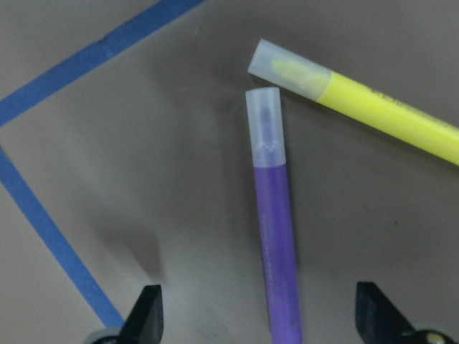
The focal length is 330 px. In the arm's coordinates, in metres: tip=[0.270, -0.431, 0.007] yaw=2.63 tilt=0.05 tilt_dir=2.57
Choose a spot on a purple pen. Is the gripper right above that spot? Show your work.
Purple pen: at (276, 236)
Spot straight below the gripper: (254, 281)
Offset right in the picture ≈ 0.010 m
Offset up in the picture ≈ 0.026 m
Picture right, in the arm's axes = (cos(yaw), sin(yaw)) = (cos(2.63), sin(2.63)) = (-0.872, 0.490)
Picture up, in the arm's axes = (-sin(yaw), cos(yaw)) = (-0.490, -0.872)
Move = offset right * picture right + offset up * picture up = 0.010 * (-0.872, 0.490) + 0.026 * (-0.490, -0.872) = (-0.021, -0.018) m
Target = tip + move = (0.270, -0.431) + (-0.021, -0.018) = (0.249, -0.449) m
Length of the move = sqrt((-0.021)^2 + (-0.018)^2) = 0.028 m
Lined up (within 0.02 m)? 0.028 >= 0.02, so no
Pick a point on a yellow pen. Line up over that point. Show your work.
Yellow pen: at (374, 107)
Spot straight below the gripper: (254, 281)
Offset right in the picture ≈ 0.054 m
Offset up in the picture ≈ 0.088 m
Picture right, in the arm's axes = (cos(yaw), sin(yaw)) = (cos(2.63), sin(2.63)) = (-0.872, 0.490)
Picture up, in the arm's axes = (-sin(yaw), cos(yaw)) = (-0.490, -0.872)
Move = offset right * picture right + offset up * picture up = 0.054 * (-0.872, 0.490) + 0.088 * (-0.490, -0.872) = (-0.090, -0.050) m
Target = tip + move = (0.270, -0.431) + (-0.090, -0.050) = (0.180, -0.481) m
Length of the move = sqrt((-0.090)^2 + (-0.050)^2) = 0.103 m
Lined up before moving (within 0.02 m)? 0.103 >= 0.02, so no
